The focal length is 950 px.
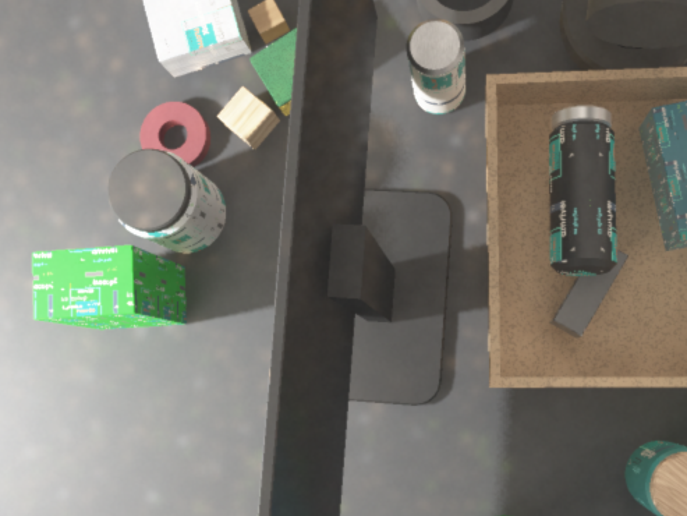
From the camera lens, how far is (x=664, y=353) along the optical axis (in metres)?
0.933

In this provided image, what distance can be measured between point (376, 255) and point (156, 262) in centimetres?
24.6

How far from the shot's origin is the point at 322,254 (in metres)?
0.684

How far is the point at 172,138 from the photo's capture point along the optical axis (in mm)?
1036

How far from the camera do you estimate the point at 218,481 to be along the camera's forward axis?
3.215 feet

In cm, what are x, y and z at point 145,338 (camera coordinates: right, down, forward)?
(-21.0, 8.5, 101.1)

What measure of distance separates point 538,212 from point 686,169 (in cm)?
15.2

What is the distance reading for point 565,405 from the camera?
943 millimetres

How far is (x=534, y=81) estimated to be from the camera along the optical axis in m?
0.914

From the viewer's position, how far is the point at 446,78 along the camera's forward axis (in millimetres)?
887

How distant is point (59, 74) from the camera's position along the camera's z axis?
41.88 inches

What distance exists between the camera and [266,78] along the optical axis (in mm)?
990

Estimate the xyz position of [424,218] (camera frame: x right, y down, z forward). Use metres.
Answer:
(0.083, -0.041, 0.977)

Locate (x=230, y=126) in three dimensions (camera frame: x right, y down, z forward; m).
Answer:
(-0.116, -0.135, 0.986)
